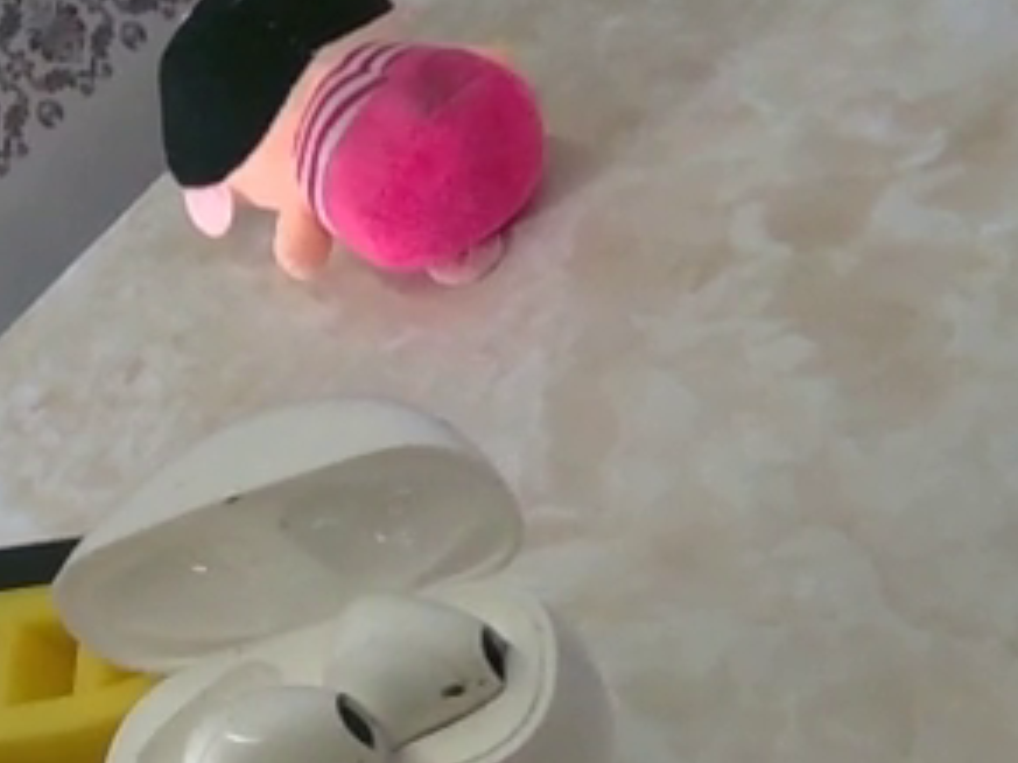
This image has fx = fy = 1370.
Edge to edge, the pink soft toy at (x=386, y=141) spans 0.10 m.
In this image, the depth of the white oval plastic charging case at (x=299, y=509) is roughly 0.14 m.
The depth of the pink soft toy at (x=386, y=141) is 0.49 m.
